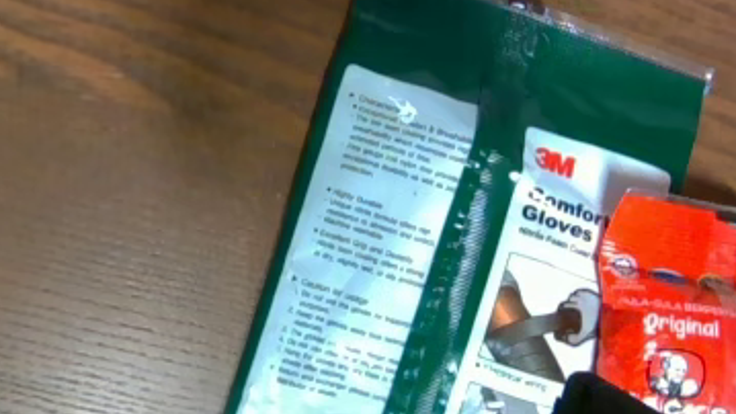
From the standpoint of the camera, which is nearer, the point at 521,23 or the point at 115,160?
the point at 115,160

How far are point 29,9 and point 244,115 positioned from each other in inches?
3.50

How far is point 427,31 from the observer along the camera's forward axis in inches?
9.96

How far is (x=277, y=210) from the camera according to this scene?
24.6 centimetres

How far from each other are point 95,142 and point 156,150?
0.075ft

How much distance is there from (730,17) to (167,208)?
23.4 centimetres

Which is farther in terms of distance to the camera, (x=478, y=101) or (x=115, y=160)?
(x=478, y=101)

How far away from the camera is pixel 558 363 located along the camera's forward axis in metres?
0.248

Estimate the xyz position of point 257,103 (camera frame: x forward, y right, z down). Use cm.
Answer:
(24.4, -4.2, -3.9)

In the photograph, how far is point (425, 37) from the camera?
252 millimetres

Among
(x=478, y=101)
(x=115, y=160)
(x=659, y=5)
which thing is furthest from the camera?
(x=659, y=5)

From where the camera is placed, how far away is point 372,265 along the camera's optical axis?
9.50 inches

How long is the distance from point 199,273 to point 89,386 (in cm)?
5.7

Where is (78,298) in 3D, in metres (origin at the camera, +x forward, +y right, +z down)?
(0.231, -0.105, 0.034)

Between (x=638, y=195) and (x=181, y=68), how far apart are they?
6.80 inches

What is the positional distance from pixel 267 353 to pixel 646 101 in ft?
0.567

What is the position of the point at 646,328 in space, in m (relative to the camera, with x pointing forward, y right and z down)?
(0.245, 0.093, 0.041)

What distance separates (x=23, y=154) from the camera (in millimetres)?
226

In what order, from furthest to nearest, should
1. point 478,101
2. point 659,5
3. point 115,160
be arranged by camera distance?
point 659,5, point 478,101, point 115,160

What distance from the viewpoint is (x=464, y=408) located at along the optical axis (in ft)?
0.800

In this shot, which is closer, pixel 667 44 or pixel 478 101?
pixel 478 101

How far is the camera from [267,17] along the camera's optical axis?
0.244 m

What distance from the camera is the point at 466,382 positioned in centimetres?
24.4
